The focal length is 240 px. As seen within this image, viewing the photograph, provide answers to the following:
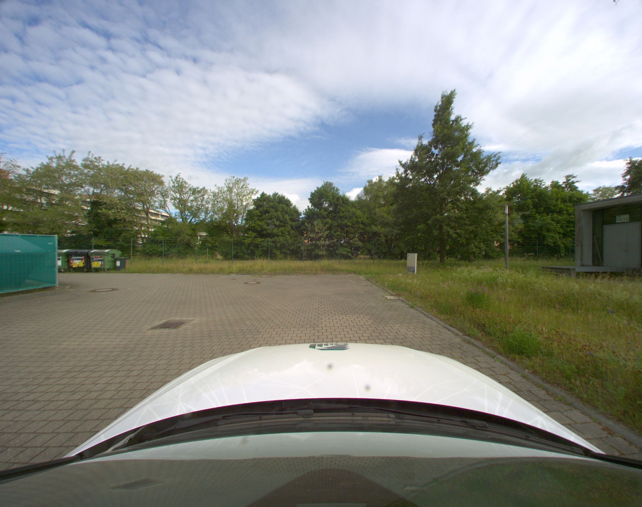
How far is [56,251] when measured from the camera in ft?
28.9

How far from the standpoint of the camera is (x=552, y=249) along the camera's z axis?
33217mm

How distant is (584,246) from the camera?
1594cm

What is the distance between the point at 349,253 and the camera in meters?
30.9

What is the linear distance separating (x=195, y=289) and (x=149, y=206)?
29611mm

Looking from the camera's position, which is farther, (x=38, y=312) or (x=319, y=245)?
(x=319, y=245)

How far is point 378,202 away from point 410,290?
33000mm

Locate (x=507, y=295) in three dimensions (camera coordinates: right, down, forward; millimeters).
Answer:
(5074, 1197, 6683)

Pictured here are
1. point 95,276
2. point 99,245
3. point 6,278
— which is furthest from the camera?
point 99,245

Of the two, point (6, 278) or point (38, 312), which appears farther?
point (6, 278)

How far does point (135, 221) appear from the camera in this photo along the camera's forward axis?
32423 millimetres

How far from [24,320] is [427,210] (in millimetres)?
18312

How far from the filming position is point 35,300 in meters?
7.49

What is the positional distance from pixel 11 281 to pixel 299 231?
2925 centimetres

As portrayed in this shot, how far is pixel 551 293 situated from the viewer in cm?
607

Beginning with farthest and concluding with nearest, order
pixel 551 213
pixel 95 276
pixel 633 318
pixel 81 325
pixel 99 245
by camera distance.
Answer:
pixel 551 213, pixel 99 245, pixel 95 276, pixel 81 325, pixel 633 318

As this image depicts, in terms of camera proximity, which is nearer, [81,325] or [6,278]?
[81,325]

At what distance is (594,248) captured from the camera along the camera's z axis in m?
15.8

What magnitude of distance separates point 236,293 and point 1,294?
6.79 metres

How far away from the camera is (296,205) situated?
38.1m

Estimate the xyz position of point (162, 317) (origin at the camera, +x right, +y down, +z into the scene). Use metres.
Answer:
(-4.14, 1.63, 6.09)

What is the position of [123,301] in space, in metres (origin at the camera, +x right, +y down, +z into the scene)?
(-6.42, 1.54, 7.65)

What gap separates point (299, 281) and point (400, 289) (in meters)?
5.27
